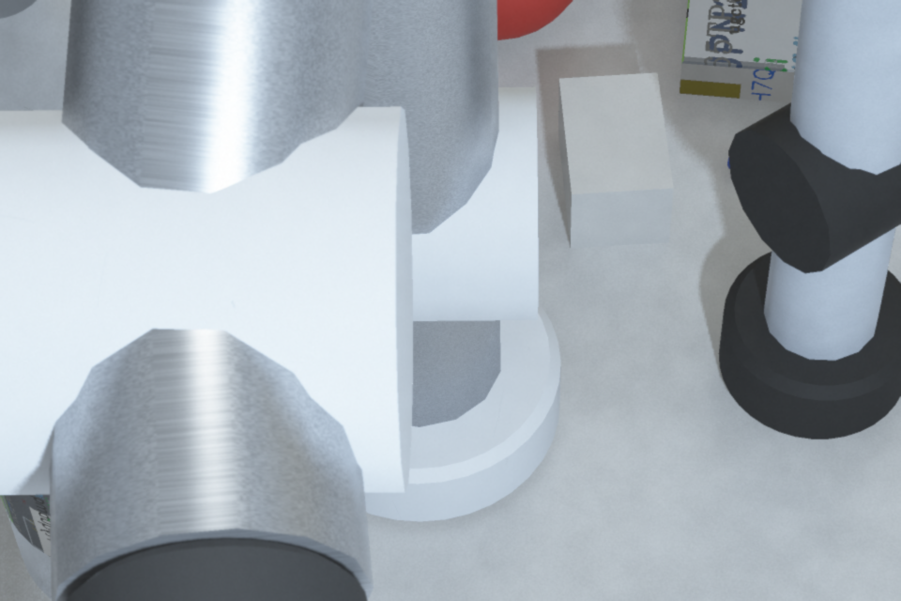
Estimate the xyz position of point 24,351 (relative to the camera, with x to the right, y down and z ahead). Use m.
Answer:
(-0.083, 0.010, 0.470)

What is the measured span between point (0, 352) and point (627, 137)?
529 mm

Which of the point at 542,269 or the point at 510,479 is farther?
the point at 542,269

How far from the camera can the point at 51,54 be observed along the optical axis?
67.8 centimetres

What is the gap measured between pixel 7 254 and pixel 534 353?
45.6 cm

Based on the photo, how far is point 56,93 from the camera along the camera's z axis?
2.239 ft

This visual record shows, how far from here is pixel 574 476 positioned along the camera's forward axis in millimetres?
919

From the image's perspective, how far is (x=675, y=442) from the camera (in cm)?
92.6

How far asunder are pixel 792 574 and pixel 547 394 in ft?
0.367

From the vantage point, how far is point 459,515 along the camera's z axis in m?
0.905

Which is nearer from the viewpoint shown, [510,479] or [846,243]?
[846,243]

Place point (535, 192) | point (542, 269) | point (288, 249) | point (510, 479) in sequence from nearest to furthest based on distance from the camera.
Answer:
point (288, 249)
point (535, 192)
point (510, 479)
point (542, 269)

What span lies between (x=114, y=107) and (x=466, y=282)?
337 mm

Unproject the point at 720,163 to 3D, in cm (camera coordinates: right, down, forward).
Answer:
(11.2, -5.7, 100.5)

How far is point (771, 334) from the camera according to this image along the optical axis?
2.992 ft

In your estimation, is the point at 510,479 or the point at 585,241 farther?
the point at 585,241

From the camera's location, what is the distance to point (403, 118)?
50.5 cm

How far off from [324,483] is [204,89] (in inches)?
3.16

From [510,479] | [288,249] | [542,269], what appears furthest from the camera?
[542,269]

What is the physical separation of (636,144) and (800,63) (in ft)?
0.580

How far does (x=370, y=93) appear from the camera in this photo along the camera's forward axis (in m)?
0.735

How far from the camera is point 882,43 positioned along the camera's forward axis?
2.508 feet

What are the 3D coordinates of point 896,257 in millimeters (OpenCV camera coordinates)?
(180, -17, 975)
